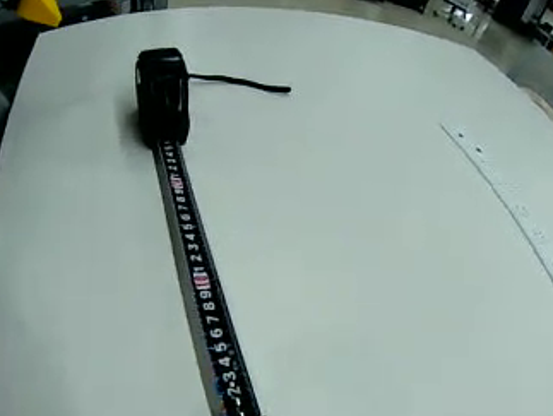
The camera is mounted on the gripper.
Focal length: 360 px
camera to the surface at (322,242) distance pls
30.2 centimetres or so.
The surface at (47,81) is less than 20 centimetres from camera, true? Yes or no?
no
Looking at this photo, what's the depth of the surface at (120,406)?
Looks like 18.4 centimetres.
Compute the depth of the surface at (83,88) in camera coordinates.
That's 40.2 centimetres.
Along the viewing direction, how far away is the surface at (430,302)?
Around 28.6 centimetres.
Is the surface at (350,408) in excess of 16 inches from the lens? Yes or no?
no
